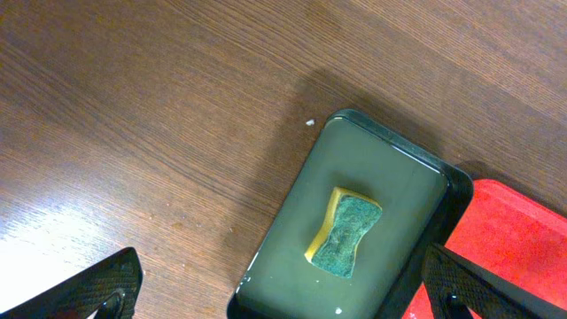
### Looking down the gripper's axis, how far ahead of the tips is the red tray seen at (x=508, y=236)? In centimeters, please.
Approximately 21.9 centimeters.

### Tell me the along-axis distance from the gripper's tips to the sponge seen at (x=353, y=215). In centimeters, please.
Approximately 19.3 centimeters.

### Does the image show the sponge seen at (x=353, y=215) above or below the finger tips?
Above.

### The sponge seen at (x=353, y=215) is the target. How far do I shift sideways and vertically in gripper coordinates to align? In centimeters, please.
Right by 7.7 centimeters, down by 12.7 centimeters.

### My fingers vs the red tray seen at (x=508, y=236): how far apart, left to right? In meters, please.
Right by 0.293 meters.

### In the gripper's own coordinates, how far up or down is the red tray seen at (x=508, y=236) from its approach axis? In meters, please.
Down by 0.180 meters.

